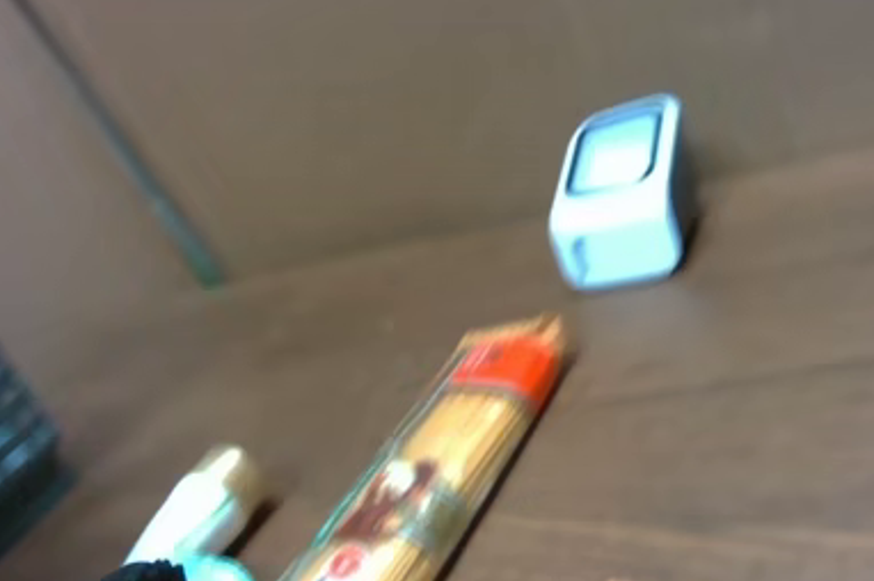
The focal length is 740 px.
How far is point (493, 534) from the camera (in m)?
0.372
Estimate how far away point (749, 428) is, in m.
0.360
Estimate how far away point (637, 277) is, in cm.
52.9
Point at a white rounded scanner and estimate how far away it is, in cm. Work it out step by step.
Pixel: (623, 211)
Opposite edges: (554, 201), (690, 183)
Size in the image = √((690 − 554)² + (201 − 183)²) = 137 px
Actual size ≈ 9.8 cm
Distance = focal length × actual size / size in the image = 740 × 9.8 / 137 = 52.9 cm
